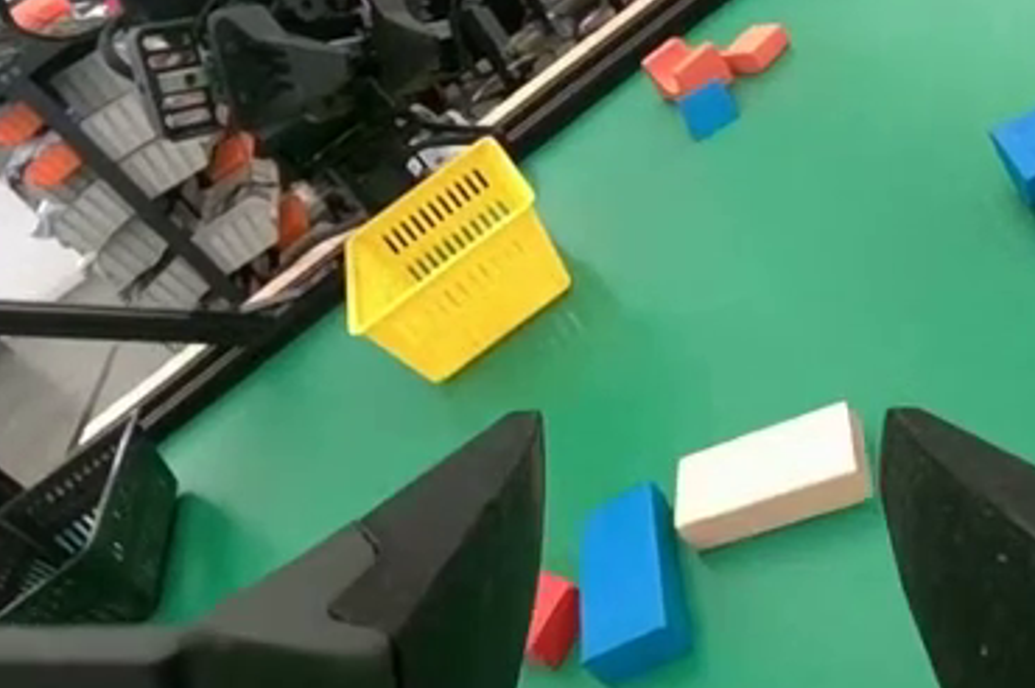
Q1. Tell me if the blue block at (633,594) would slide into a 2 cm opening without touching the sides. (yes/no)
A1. no

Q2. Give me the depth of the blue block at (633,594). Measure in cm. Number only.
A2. 27.3

